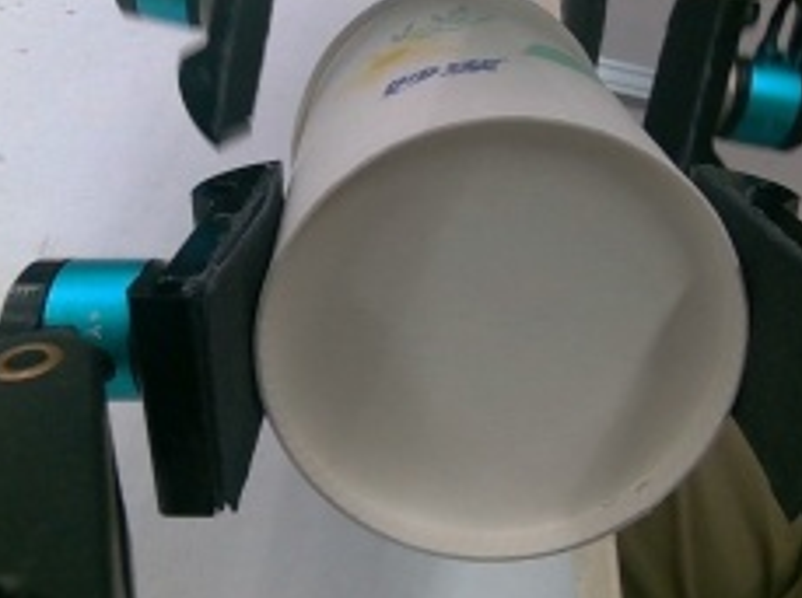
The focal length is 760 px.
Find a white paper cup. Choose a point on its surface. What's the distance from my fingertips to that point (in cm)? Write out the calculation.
Where the fingertips would meet: at (486, 255), depth ≈ 11.2 cm
White paper cup: at (502, 319), depth ≈ 8.4 cm
Ahead = object depth - fingertip depth = 8.4 - 11.2 = -2.8 cm
Right of the fingertips ≈ -0.1 cm
Down from the fingertips ≈ 0.5 cm
Distance = √(ahead² + right² + down²) = √((-2.8)² + (-0.1)² + 0.5²) = 2.8 cm
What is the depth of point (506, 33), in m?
0.103
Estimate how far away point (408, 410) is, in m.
0.086
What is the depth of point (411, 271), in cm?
8.2
